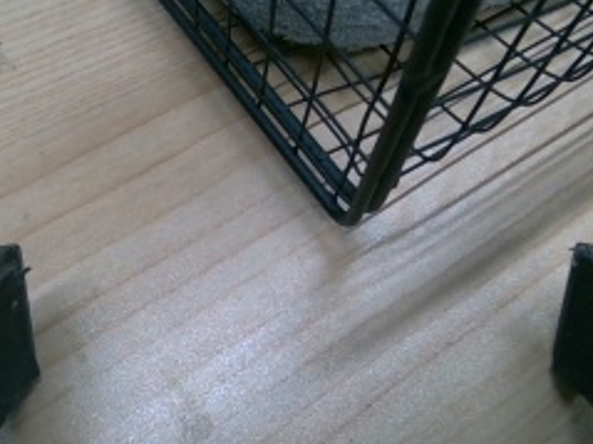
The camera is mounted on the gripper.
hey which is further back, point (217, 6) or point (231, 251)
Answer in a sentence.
The more distant is point (217, 6).

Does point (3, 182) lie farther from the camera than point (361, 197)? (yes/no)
Yes.

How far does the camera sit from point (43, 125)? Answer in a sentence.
That's 11.7 cm.

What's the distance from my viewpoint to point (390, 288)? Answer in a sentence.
Its depth is about 10.7 cm.

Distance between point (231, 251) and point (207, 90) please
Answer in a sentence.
It's about 4.2 cm.

